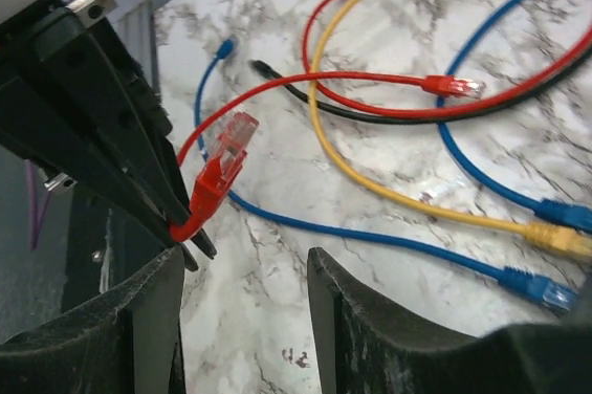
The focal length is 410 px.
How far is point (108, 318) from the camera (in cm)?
8.4
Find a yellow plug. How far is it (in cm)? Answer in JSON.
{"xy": [563, 241], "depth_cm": 21.2}
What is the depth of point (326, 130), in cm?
35.3
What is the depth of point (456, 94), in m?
0.292
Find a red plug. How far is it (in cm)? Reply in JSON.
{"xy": [222, 168], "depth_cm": 11.7}
